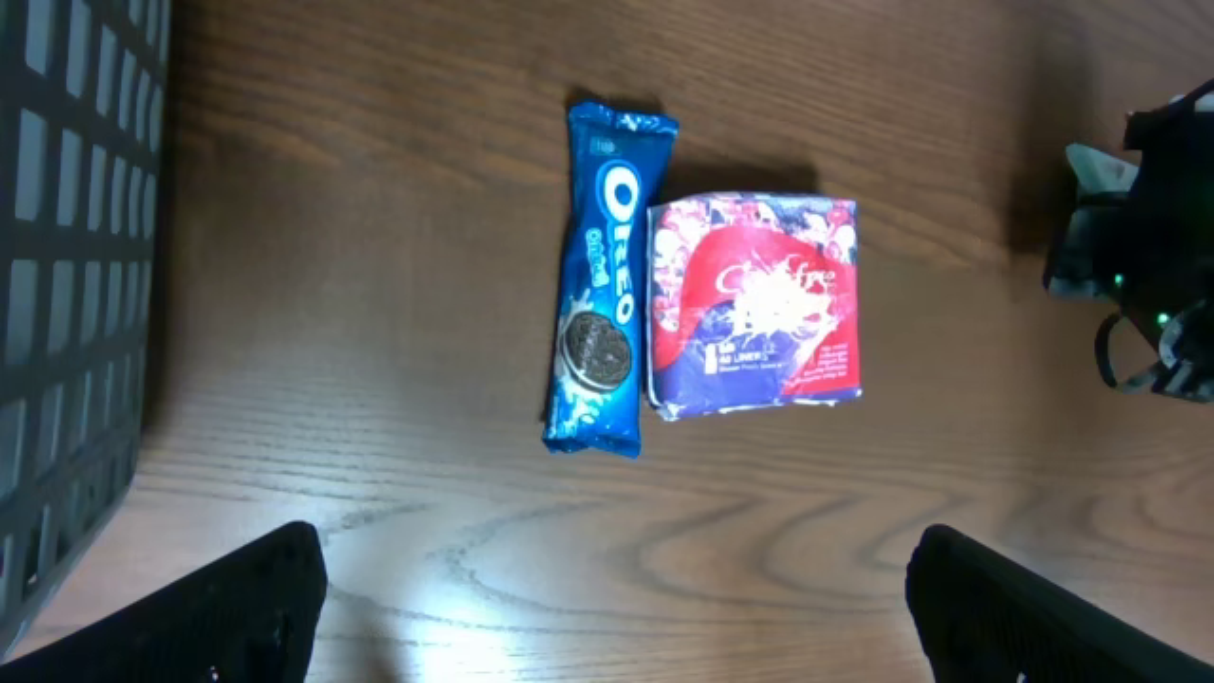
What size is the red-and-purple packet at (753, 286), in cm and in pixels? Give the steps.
Real span ≈ 11.9 cm
Endpoints: (752, 193), (755, 406)
Span in the image = √((755 − 752)² + (406 − 193)²) = 213 px
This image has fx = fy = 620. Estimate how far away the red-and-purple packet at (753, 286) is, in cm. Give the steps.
Depth = focal length × real span / span in the image = 620 × 11.9 / 213 = 34.6 cm
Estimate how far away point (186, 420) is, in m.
0.306
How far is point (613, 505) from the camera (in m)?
0.388
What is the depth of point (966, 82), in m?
0.447
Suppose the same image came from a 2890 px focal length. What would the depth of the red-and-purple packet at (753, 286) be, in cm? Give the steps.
Depth = focal length × real span / span in the image = 2890 × 11.9 / 213 = 161.5 cm
